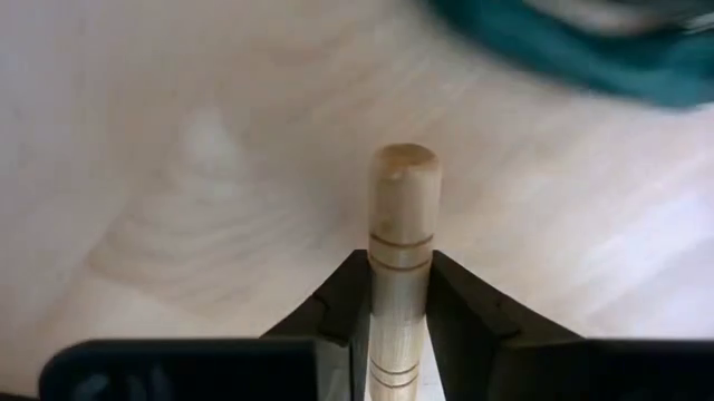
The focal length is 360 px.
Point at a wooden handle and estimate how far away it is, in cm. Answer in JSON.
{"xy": [405, 173], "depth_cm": 7.8}
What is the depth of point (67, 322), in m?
0.118
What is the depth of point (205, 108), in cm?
8.8
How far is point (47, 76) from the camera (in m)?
0.077
